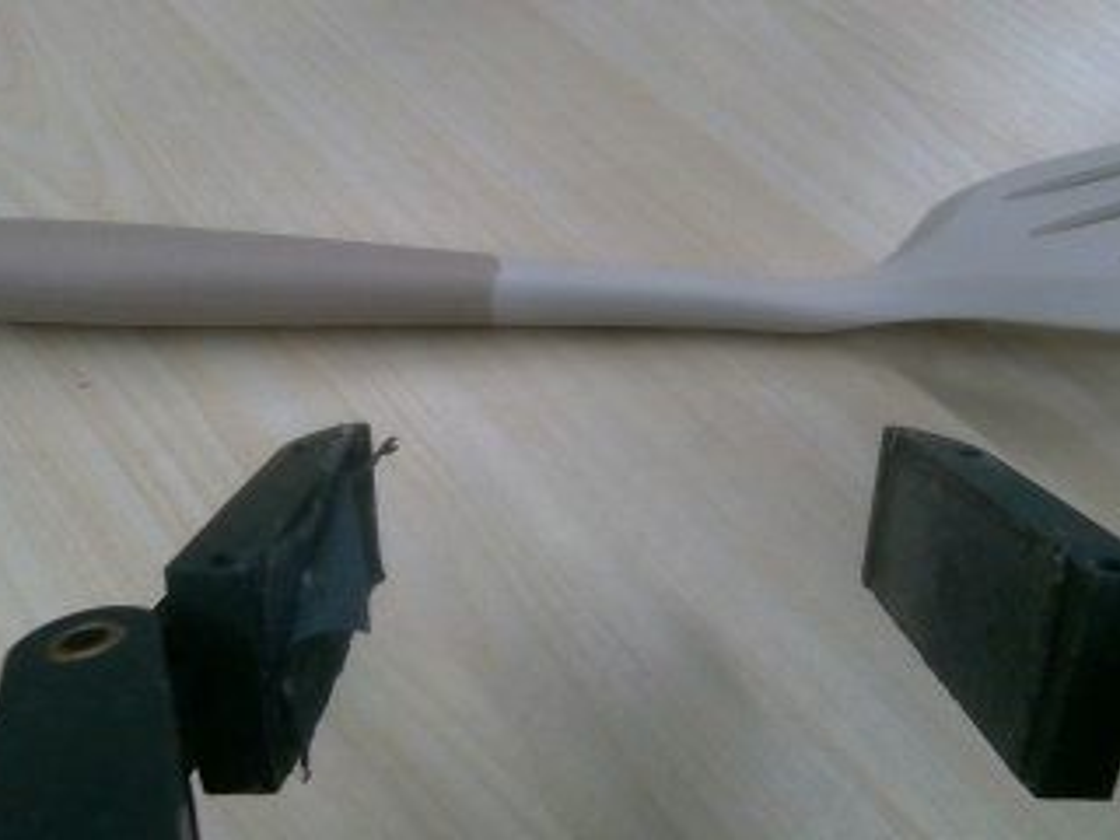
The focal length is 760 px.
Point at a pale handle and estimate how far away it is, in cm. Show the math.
Location: (8, 271)
Edges: (173, 229), (173, 323)
Apparent span = 323 - 229 = 94 px
Actual span ~ 1.9 cm
Depth = focal length * actual span / apparent span = 760 * 1.9 / 94 = 15.4 cm
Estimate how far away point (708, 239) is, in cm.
18.1
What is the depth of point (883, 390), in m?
0.17
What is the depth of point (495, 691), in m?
0.13
